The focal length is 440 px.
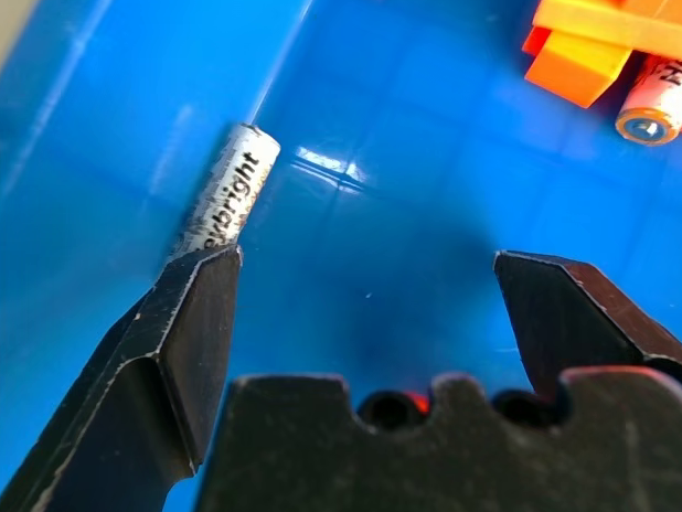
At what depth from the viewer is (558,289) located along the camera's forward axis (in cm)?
7.9

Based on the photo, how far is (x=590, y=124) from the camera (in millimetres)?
122

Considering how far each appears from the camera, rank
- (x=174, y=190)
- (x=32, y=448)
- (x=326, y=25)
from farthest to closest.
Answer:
(x=326, y=25) > (x=174, y=190) > (x=32, y=448)

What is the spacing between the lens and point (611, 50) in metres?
0.109

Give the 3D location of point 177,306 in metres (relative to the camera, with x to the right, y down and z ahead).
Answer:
(-0.026, 0.008, 0.069)

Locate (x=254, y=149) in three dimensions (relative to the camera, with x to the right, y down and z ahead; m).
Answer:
(-0.024, -0.029, 0.118)

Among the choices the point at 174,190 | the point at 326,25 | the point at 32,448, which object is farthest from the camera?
the point at 326,25

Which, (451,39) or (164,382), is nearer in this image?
(164,382)

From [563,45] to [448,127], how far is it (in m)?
0.034

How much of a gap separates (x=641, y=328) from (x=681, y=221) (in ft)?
0.240

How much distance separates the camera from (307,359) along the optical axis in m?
0.117

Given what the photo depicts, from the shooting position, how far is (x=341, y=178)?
125mm

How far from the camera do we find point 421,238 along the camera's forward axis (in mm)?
121

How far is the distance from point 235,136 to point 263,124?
1.3 centimetres

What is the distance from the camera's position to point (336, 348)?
11.8cm

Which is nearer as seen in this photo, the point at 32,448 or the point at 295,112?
the point at 32,448

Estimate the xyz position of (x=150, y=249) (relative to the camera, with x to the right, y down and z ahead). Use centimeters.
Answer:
(-4.5, -0.1, 10.3)

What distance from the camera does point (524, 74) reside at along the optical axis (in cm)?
12.6

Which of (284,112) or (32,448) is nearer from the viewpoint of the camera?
(32,448)

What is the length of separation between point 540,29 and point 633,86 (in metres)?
0.029

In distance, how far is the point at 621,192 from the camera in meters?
0.119

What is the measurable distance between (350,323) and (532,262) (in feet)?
0.164

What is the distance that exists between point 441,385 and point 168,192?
3.22 inches
